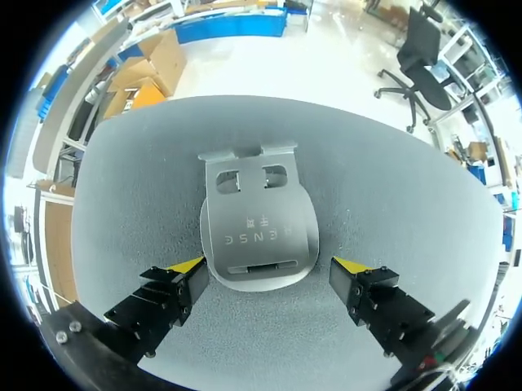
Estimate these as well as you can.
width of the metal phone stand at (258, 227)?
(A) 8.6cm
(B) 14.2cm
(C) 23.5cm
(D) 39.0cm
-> (A) 8.6cm
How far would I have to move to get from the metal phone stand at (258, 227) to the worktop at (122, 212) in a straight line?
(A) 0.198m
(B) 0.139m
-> (B) 0.139m
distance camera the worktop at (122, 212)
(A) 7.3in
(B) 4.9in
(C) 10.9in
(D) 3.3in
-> (B) 4.9in
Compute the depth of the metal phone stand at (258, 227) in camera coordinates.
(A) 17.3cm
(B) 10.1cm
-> (B) 10.1cm
